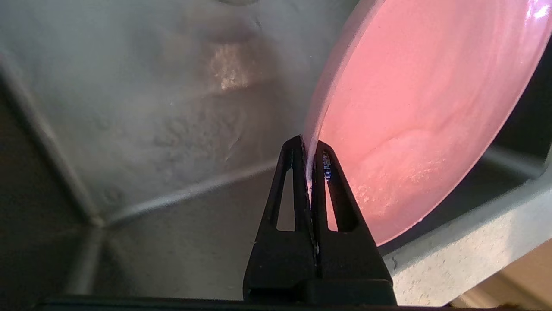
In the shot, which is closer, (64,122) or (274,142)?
(64,122)

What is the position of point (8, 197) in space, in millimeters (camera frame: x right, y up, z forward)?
(-213, -30, 220)

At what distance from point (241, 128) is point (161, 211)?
0.145 metres

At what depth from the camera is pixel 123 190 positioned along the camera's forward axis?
324mm

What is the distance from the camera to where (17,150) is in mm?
244

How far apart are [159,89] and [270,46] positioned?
5.58 inches

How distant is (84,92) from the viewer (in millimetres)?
270

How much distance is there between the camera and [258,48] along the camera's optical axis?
339 mm

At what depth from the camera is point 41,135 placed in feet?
0.864

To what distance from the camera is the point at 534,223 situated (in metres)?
0.329

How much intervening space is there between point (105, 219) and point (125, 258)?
0.214 feet

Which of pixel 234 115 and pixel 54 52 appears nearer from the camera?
pixel 54 52

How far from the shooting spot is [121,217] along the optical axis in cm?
33.6

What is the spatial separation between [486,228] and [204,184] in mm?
325

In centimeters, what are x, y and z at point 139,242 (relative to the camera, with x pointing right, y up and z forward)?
(-15.4, -9.2, 31.1)

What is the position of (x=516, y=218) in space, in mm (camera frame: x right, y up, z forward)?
(265, -65, 307)

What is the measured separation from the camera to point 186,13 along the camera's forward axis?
289mm

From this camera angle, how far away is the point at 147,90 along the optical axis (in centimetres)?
29.7

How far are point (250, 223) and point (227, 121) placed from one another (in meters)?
0.129

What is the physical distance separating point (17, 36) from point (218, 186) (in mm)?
243

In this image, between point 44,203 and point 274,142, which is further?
point 274,142
